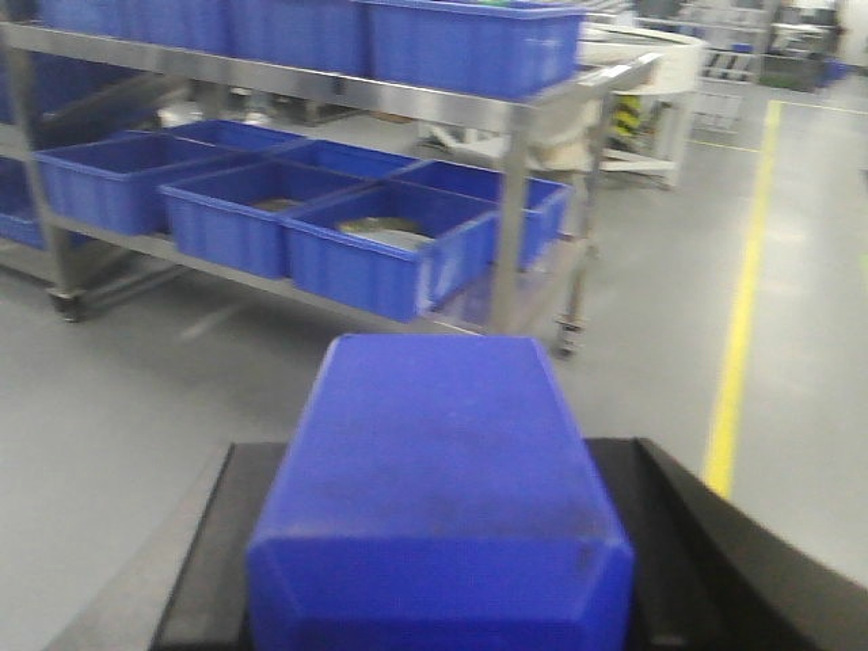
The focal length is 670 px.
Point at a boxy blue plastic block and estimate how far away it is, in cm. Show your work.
Position in the image: (438, 516)
Edge pixels: (270, 492), (605, 492)
Span in the image = 605 − 270 = 335 px
Actual span ≈ 3.9 cm
Distance from the camera = focal length × actual span / span in the image = 670 × 3.9 / 335 = 7.8 cm
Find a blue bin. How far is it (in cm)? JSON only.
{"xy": [507, 50], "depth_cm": 108.6}
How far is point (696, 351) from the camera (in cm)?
225.3
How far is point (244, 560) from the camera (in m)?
0.082
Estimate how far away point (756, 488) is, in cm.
170.2
